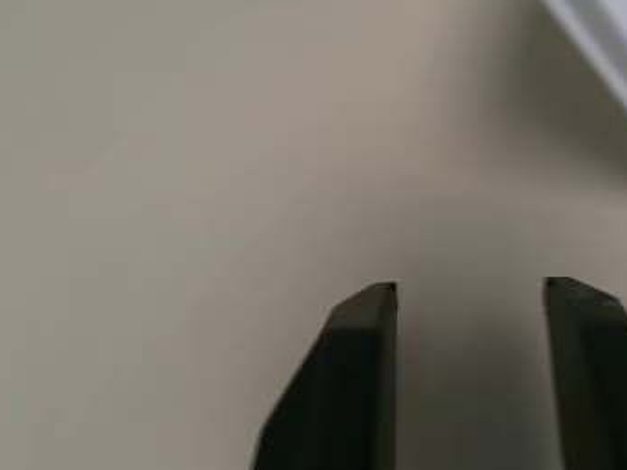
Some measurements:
Tell me the distance between the camera and the spot at (294, 137). Answer: 19.3 centimetres
Distance of the spot at (571, 226) from the lens? Answer: 16.1 centimetres
How far away from the viewer does the spot at (77, 11) sit? Answer: 23.0 centimetres
I want to know how far the spot at (491, 398) is from the camera. Answer: 15.7 centimetres
Would you say the spot at (101, 361) sits under 30 centimetres away from the camera? Write 1 for yes and 0 for no. Answer: 1
10 centimetres — is the spot at (400, 177) closer than that to the camera? Write 1 for yes and 0 for no. Answer: 0
